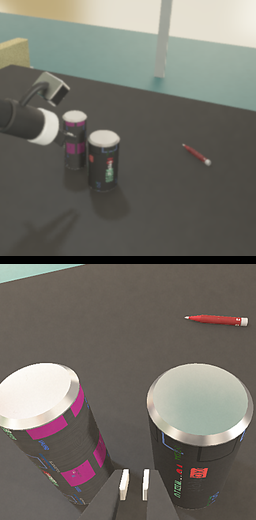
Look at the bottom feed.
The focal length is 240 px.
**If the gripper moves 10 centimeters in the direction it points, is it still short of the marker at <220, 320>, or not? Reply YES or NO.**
YES

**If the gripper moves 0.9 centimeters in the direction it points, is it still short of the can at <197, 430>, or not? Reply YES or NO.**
YES

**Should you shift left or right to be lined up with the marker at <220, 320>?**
right

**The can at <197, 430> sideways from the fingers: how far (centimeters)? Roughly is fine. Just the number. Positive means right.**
3

